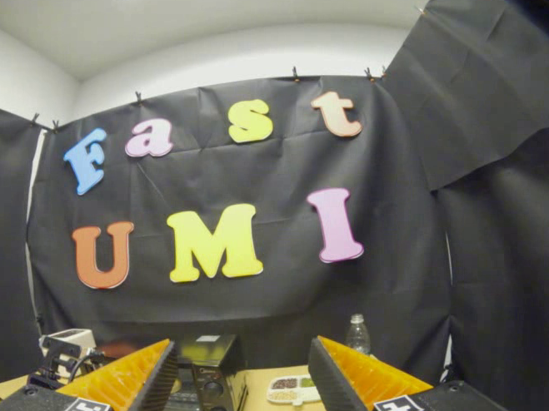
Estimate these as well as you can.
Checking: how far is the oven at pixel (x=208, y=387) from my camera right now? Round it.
36 centimeters
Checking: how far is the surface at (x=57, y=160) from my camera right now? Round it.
107 centimeters
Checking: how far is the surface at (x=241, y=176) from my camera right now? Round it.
108 centimeters
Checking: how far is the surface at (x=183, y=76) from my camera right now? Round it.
169 centimeters
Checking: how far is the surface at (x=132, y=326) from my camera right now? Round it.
81 centimeters
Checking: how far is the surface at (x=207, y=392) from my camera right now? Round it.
36 centimeters
